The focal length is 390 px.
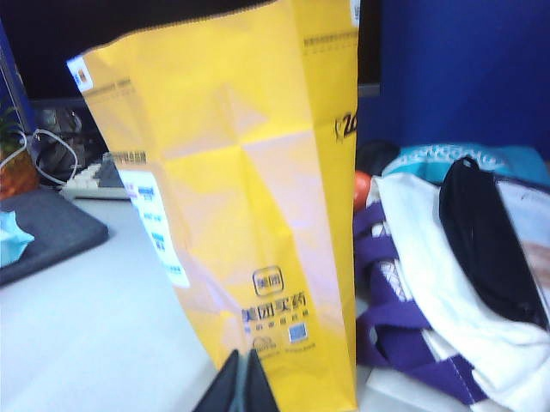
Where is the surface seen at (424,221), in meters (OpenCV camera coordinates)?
(0.154, 0.018, 0.416)

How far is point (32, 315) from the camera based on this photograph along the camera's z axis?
1.426ft

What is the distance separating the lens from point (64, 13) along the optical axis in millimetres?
619

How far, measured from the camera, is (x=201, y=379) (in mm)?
334

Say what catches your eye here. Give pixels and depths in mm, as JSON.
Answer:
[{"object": "purple-white cloth bag", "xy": [430, 283], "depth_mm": 342}]

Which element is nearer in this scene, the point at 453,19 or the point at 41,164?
the point at 453,19

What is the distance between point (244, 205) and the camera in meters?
0.23

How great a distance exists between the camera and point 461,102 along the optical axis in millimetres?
636

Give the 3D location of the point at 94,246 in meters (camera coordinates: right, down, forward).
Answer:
(-0.268, 0.061, 0.567)

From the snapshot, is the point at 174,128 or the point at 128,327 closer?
the point at 174,128

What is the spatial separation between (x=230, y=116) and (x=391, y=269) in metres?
0.22

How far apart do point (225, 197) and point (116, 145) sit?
0.287 ft

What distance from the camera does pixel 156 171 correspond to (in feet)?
0.78

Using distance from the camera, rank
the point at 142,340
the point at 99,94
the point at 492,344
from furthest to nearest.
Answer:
1. the point at 142,340
2. the point at 492,344
3. the point at 99,94

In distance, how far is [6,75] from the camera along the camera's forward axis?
2.283ft

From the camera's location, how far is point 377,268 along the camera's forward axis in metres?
0.36

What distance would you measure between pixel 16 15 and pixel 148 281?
0.52 m

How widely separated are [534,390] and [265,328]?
0.18m
